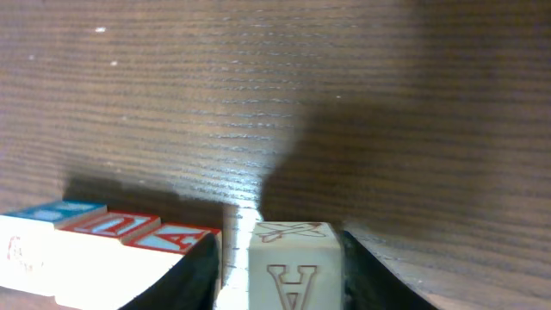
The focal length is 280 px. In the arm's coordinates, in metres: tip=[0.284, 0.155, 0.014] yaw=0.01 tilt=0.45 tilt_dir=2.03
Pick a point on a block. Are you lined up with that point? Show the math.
Block: pixel (295, 250)
Spot straight below the gripper: (272, 256)
Offset right in the image: about 0.010 m
Offset up in the image: about 0.007 m
Image right, in the arm's axes = (cos(yaw), sin(yaw)) = (cos(0.01), sin(0.01)) = (1.000, 0.010)
Image up, in the arm's axes = (-sin(yaw), cos(yaw)) = (-0.010, 1.000)
Move = offset right * image right + offset up * image up = 0.010 * (1.000, 0.010) + 0.007 * (-0.010, 1.000) = (0.010, 0.007) m
Goal = tip + move = (0.284, 0.155) + (0.010, 0.007) = (0.294, 0.162) m
Length of the move = sqrt(0.010^2 + 0.007^2) = 0.012 m
Lined up (within 0.02 m)? 0.012 < 0.02, so yes
